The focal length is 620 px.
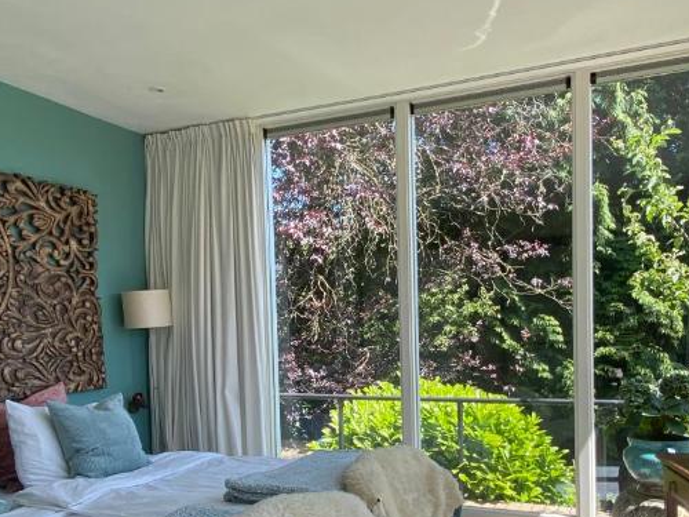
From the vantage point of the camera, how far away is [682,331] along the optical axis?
3316mm

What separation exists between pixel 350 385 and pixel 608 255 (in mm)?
1797

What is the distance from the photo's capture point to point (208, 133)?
451cm

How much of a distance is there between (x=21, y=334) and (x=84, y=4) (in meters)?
1.75

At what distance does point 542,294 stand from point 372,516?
6.78 feet

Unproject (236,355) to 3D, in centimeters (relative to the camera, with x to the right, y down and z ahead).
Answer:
(-72, 67, 422)

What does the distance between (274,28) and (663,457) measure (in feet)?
8.67

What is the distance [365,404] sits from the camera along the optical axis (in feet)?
13.3

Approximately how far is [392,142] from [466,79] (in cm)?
63

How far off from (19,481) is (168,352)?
1.51m

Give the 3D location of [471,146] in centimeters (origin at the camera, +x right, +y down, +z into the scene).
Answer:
(80, -66, 397)

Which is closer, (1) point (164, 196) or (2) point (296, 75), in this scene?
(2) point (296, 75)

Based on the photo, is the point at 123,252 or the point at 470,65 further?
the point at 123,252

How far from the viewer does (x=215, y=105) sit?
4.19 m

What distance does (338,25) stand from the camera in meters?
3.14

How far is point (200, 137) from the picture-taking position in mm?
4526

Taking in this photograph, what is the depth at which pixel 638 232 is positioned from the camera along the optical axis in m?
3.49

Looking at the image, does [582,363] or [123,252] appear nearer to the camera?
[582,363]

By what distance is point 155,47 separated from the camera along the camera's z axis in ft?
11.0

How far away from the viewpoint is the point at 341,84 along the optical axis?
3863mm

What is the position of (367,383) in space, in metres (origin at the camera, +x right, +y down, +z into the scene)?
(0.16, 0.85, 4.07)
